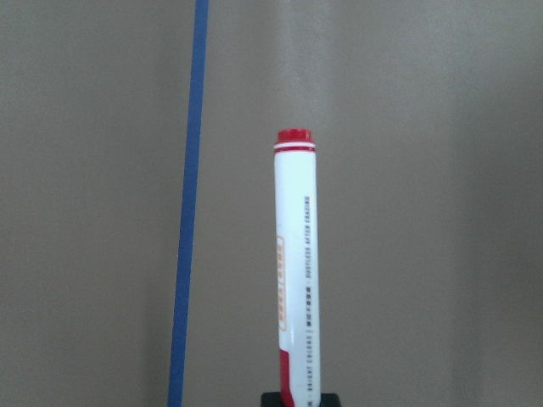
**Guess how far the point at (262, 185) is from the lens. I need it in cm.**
The point at (262, 185) lies at roughly 29.0 centimetres from the camera.

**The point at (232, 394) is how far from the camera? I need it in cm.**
In this image, the depth of the point at (232, 394) is roughly 28.1 centimetres.

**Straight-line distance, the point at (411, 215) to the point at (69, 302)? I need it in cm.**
In the real scene, the point at (411, 215) and the point at (69, 302) are separated by 25.5 centimetres, point to point.

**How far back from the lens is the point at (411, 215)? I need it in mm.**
In this image, the depth of the point at (411, 215) is roughly 291 millimetres.

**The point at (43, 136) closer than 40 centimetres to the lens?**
yes

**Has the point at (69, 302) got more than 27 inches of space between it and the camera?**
no

